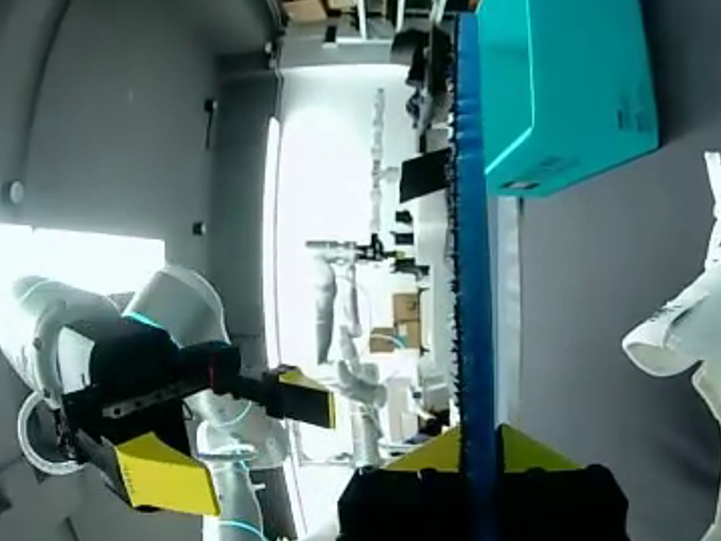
Q: What distance is the black insole @ (474,260) from the camera at? I need it in meters.
A: about 0.07 meters
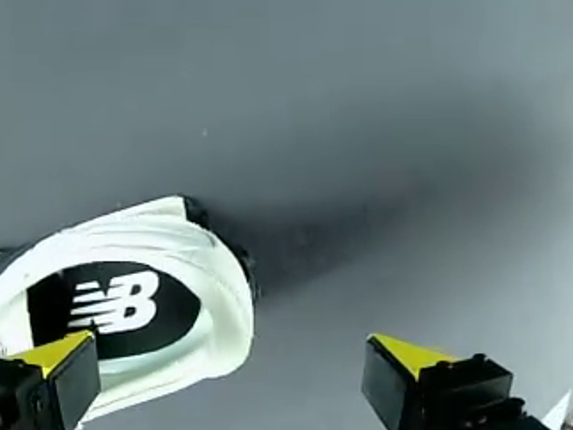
Q: What distance is the shoe @ (55,322) from the camera at? I need it in meters.
A: about 0.16 meters
